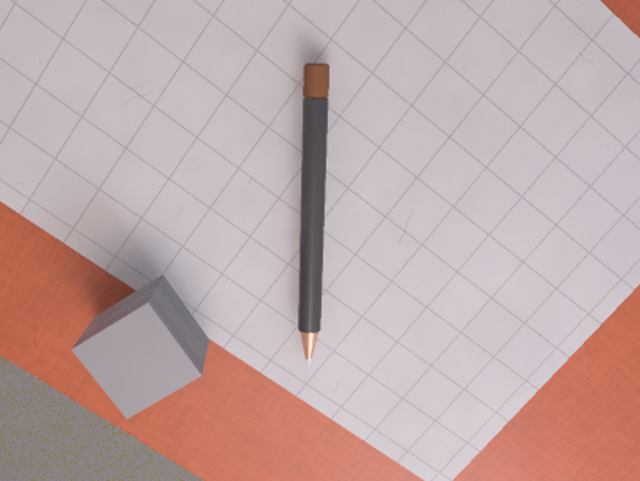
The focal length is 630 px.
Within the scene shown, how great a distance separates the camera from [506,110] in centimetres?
30.7

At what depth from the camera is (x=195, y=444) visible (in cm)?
33.8

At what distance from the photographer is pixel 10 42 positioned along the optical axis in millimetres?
281

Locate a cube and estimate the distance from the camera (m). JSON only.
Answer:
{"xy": [144, 347], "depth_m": 0.276}

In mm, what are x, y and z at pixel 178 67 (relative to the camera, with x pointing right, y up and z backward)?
(-65, 78, -290)

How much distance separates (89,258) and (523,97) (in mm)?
222

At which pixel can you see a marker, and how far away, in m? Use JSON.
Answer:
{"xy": [312, 202], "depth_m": 0.298}

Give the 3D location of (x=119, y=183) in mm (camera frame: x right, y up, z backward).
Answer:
(-96, 27, -300)

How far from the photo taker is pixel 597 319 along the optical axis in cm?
33.7

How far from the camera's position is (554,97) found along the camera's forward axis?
0.308 m

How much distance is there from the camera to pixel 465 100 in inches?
11.98

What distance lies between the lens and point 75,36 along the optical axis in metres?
0.283

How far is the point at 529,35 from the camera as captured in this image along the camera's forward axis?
300 mm
